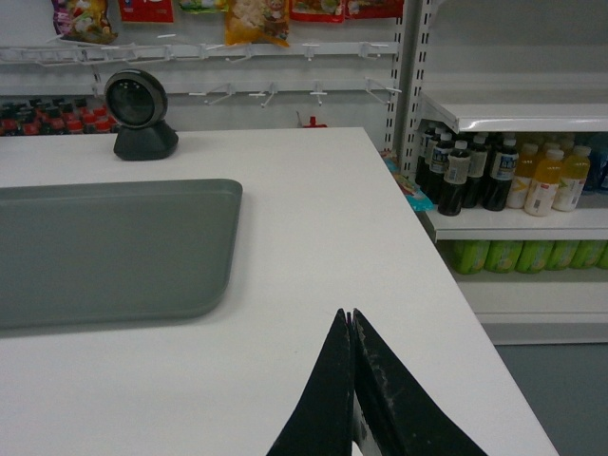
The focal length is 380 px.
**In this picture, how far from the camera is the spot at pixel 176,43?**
About 108.7 centimetres.

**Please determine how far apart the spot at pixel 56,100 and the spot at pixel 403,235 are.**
The distance is about 120.3 centimetres.

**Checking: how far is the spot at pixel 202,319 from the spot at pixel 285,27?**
Around 95.9 centimetres.

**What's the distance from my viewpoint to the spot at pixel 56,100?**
Depth: 114.7 centimetres.

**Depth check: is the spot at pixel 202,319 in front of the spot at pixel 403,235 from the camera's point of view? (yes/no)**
Yes

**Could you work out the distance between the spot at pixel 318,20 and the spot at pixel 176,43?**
Best guess: 41.3 centimetres.

